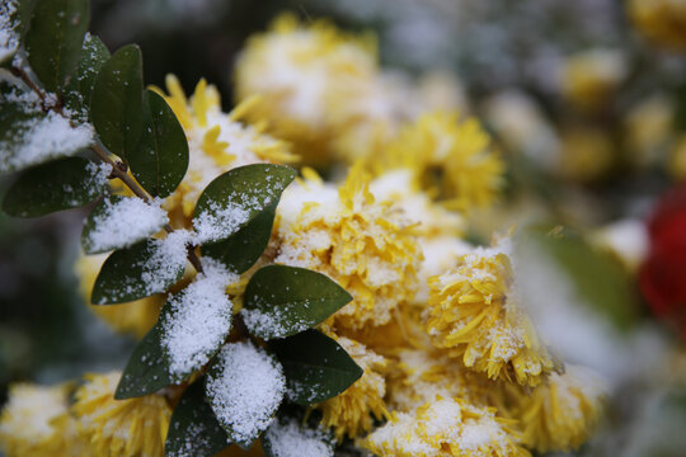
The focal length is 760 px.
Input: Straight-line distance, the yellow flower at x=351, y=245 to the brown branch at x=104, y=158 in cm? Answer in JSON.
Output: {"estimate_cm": 5.8}
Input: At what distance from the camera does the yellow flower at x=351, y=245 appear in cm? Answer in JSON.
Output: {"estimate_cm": 17.7}
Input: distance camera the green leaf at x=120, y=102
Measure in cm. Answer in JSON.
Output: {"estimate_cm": 15.9}
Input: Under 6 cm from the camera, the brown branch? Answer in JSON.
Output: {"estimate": false}
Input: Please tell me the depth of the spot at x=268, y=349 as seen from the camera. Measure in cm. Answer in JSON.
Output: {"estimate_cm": 18.0}
